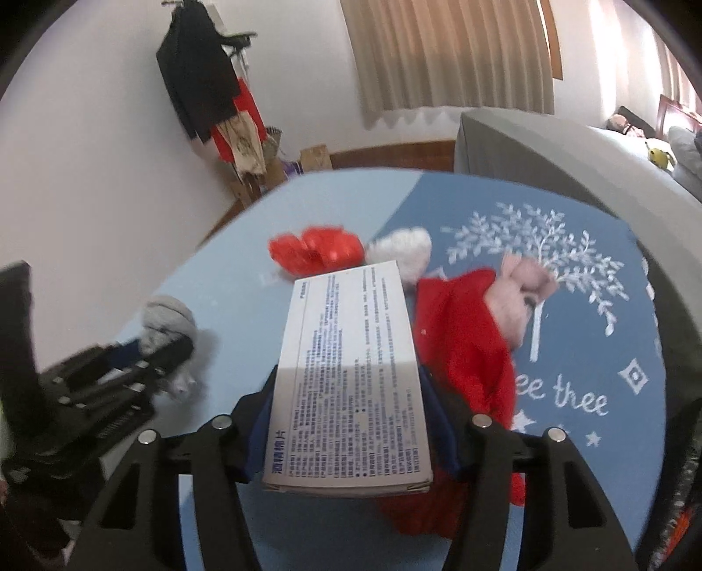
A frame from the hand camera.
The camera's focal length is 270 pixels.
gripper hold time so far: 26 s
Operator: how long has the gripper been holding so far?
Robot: 26 s
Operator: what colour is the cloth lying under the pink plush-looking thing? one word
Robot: red
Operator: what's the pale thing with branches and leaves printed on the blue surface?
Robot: a tree design
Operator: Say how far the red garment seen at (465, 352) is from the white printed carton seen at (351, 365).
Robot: 7.0 cm
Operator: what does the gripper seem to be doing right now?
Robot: holding up a box
